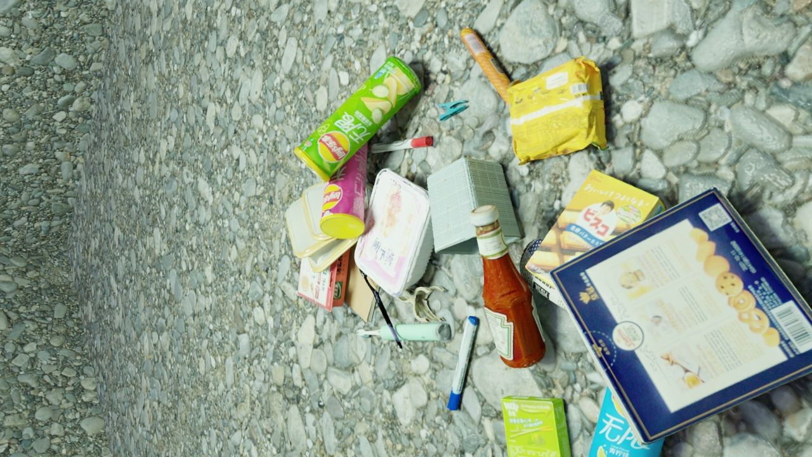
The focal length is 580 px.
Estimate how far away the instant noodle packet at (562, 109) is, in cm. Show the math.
Edges: (510, 118), (603, 101)
Actual span ≈ 11.4 cm
Span in pixels = √((603 - 510)² + (118 - 101)²) = 95 px
Distance = focal length · actual span / span in pixels = 580 · 11.4 / 95 = 69.6 cm
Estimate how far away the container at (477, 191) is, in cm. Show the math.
Edges: (467, 157), (467, 254)
Actual span ≈ 13.1 cm
Span in pixels = 254 - 157 = 97 px
Distance = focal length · actual span / span in pixels = 580 · 13.1 / 97 = 78.3 cm
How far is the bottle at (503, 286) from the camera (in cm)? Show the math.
Edges: (483, 205), (525, 367)
Actual span ≈ 20.6 cm
Span in pixels = √((525 - 483)² + (367 - 205)²) = 167 px
Distance = focal length · actual span / span in pixels = 580 · 20.6 / 167 = 71.5 cm
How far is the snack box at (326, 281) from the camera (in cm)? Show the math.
Edges: (298, 294), (350, 250)
Actual span ≈ 12.6 cm
Span in pixels = √((350 - 298)² + (294 - 250)²) = 68 px
Distance = focal length · actual span / span in pixels = 580 · 12.6 / 68 = 107.5 cm
